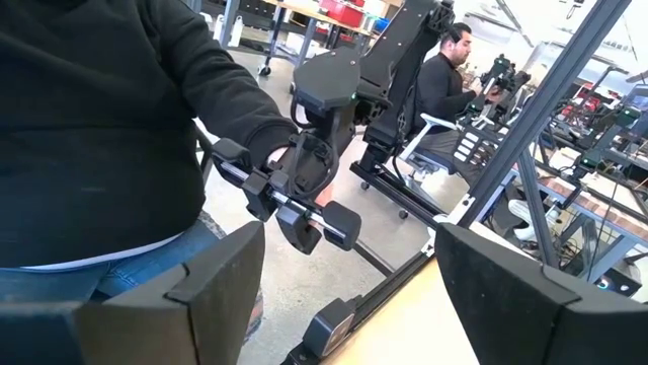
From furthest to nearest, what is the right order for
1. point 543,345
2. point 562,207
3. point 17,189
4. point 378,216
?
point 378,216
point 562,207
point 17,189
point 543,345

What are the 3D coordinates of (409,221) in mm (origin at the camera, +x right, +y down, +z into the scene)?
(669, 317, 2524)

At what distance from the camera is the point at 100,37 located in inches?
16.34

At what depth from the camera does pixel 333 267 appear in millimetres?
1760

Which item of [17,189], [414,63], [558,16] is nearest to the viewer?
[17,189]

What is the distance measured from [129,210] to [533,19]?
5332 mm

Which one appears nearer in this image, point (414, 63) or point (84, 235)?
point (84, 235)

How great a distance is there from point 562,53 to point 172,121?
0.65m

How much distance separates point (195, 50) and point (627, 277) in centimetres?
239.3

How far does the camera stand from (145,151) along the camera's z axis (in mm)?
506

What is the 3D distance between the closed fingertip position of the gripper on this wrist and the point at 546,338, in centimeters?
5.8

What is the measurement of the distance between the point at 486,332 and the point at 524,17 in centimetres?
546.1

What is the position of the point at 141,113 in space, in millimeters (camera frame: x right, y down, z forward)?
(-267, -99, 483)

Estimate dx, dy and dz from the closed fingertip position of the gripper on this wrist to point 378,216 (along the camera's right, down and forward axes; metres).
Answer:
(0.400, 0.248, 2.314)

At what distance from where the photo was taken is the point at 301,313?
4.676 feet

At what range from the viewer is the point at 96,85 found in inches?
16.73

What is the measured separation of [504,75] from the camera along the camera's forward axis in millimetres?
2118

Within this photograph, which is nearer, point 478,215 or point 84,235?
point 84,235

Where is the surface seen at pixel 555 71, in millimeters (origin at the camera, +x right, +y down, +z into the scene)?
(386, -179, 540)

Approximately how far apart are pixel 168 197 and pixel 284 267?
1152mm

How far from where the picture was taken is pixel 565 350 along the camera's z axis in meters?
0.06

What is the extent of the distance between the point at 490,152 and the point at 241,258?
6.763 ft

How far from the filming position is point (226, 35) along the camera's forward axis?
10.436 ft

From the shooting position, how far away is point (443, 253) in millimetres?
100

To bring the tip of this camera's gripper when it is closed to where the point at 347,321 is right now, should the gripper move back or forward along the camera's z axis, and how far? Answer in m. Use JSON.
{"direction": "forward", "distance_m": 0.245}

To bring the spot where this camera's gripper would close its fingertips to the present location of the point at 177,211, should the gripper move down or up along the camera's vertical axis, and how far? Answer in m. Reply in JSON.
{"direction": "down", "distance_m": 0.037}
